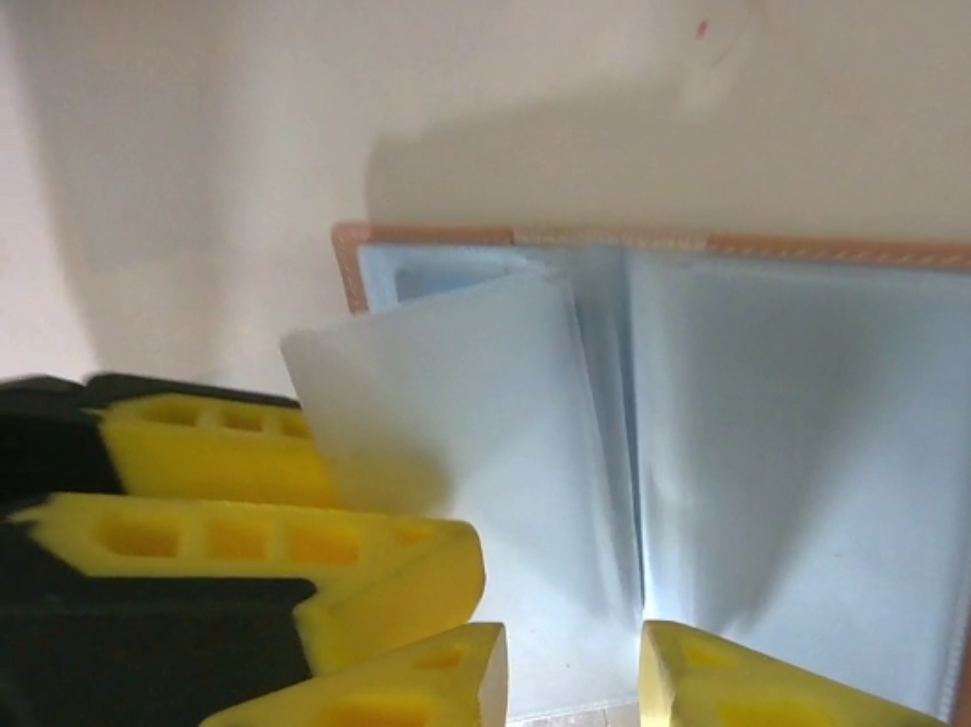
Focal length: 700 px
Input: For this frame, decide whether the end effector is aligned with the wallet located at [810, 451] to within 20 mm.
Output: No.
Input: Robot, how far forward along the approach axis is the wallet from your fingertips? In millimetres, please.
Output: ~31 mm.
